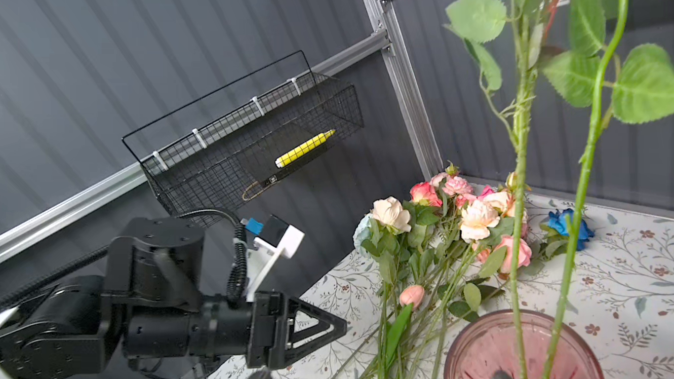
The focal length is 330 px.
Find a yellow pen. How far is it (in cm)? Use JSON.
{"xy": [303, 149], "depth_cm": 59.1}
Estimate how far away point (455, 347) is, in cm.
25.4
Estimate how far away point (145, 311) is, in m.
0.30
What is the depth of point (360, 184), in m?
0.86
